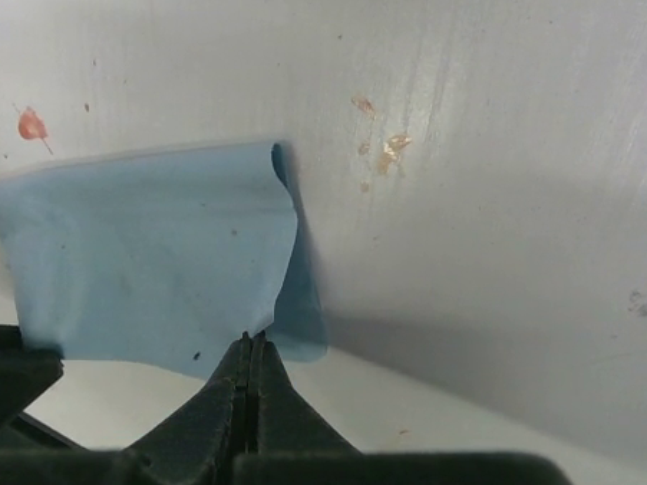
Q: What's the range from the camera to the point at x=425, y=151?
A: 12.0 centimeters
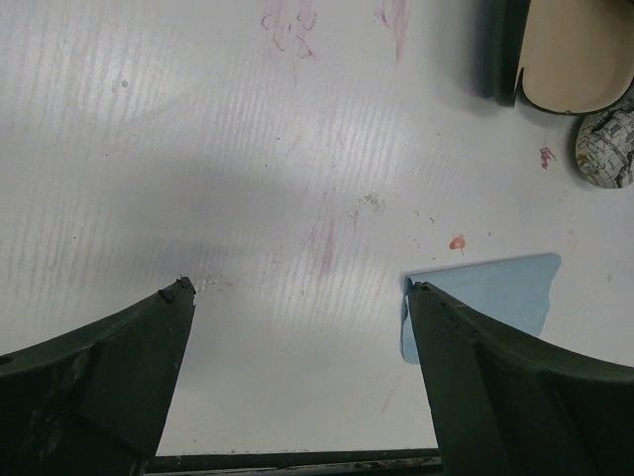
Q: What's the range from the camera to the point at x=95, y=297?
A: 18.7 centimeters
